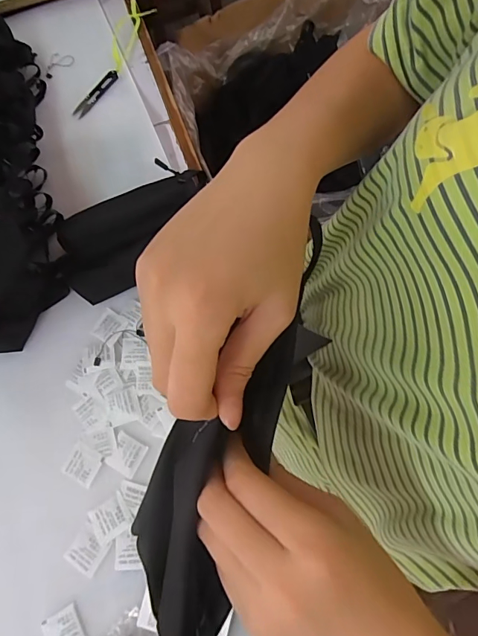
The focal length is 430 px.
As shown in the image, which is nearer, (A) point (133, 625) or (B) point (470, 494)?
(B) point (470, 494)

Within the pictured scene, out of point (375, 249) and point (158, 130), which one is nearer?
point (375, 249)

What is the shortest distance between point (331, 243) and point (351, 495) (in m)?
0.18

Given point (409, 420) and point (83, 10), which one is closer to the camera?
point (409, 420)

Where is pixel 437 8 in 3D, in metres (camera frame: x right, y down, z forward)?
(0.114, -0.179, 0.238)

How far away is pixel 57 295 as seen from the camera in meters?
0.57

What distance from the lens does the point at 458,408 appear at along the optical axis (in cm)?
20.5

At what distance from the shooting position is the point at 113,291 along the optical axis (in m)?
0.55

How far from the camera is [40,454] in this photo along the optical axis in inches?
20.68

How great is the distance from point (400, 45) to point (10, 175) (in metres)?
0.48

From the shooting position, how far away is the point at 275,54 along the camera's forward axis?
1090 millimetres

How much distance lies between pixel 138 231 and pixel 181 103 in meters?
0.49

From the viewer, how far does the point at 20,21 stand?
673 mm

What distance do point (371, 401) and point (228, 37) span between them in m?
1.06

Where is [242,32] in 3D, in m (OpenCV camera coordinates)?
(0.009, -0.721, 1.019)

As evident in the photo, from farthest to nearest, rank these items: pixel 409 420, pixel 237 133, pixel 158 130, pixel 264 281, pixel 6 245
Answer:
pixel 237 133, pixel 158 130, pixel 6 245, pixel 409 420, pixel 264 281

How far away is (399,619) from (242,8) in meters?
1.17

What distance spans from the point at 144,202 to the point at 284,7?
80.5 cm

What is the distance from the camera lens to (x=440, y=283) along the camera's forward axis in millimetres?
215

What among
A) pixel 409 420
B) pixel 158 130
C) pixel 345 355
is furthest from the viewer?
pixel 158 130

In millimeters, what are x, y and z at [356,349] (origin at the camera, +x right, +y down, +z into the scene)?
(76, 19, 290)

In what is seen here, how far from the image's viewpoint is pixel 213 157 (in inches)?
42.51

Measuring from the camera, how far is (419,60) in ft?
0.86
